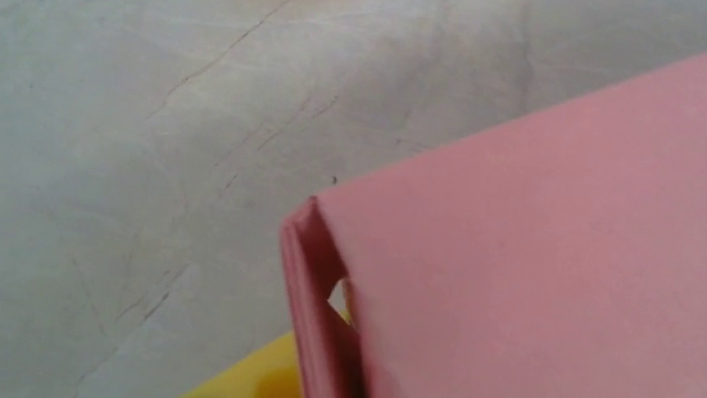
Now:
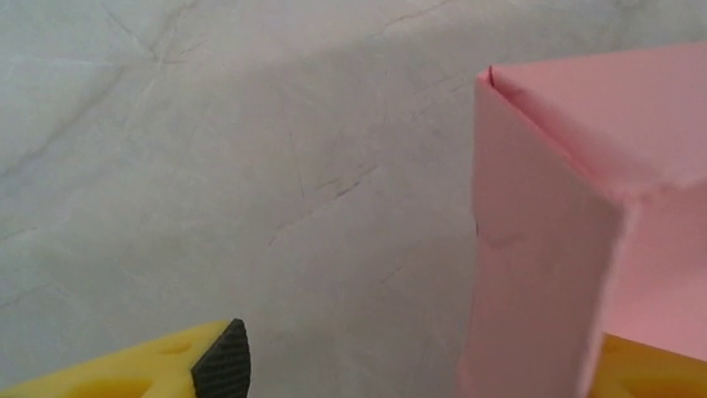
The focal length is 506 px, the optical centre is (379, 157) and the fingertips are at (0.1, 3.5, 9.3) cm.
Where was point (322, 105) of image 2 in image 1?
[108, 214]
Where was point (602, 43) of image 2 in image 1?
[422, 38]
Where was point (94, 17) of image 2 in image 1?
out of view
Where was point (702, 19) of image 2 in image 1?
out of view
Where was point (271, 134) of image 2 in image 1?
[50, 269]
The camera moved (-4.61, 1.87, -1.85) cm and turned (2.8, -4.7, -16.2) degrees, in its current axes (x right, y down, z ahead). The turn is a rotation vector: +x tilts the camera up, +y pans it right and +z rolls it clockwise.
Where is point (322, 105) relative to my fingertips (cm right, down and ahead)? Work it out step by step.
Same point in image 1: (108, 214)
Lens distortion: small
With the camera's turn undone = (108, 214) rotated by (-2.8, 4.7, 16.2) degrees = (150, 167)
Disparity in x = 150 - 322 = -172 px
Pixels from centre = 150 - 379 = -229 px
Depth = (focal length * move right - pixels from centre * move ahead) / disparity = (506 * (-4.61) - (-229) * (-1.85)) / (-172) = (-2332.66 - 423.65) / (-172) = -2756.31 / (-172) = 16.0 cm
Right of the camera = (x - centre x) * depth / focal length = (322 - 379) * 16.0 / 506 = -1.8 cm
Down from the camera = (y - centre y) * depth / focal length = (105 - 157) * 16.0 / 506 = -1.6 cm
From the fingertips = (right, down, depth) - fingertips = (-1.8, -1.6, 16.0) - (0.1, 3.5, 9.3) = (-1.9, -5.1, 6.7) cm
Is that point where the fingertips would close? no
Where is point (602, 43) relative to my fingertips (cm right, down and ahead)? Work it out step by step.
Same point in image 1: (422, 38)
Lens distortion: small
With the camera's turn undone = (422, 38) rotated by (-2.8, 4.7, 16.2) degrees = (491, 85)
Disparity in x = 491 - 602 = -111 px
Pixels from centre = 491 - 379 = 112 px
Depth = (focal length * move right - pixels from centre * move ahead) / disparity = (506 * (-4.61) - 112 * (-1.85)) / (-111) = (-2332.66 - (-207.2)) / (-111) = -2125.46 / (-111) = 19.1 cm
Right of the camera = (x - centre x) * depth / focal length = (602 - 379) * 19.1 / 506 = 8.4 cm
Down from the camera = (y - centre y) * depth / focal length = (43 - 157) * 19.1 / 506 = -4.3 cm
From the fingertips = (right, down, depth) - fingertips = (8.4, -4.3, 19.1) - (0.1, 3.5, 9.3) = (8.3, -7.8, 9.8) cm
Is that point where the fingertips would close? no
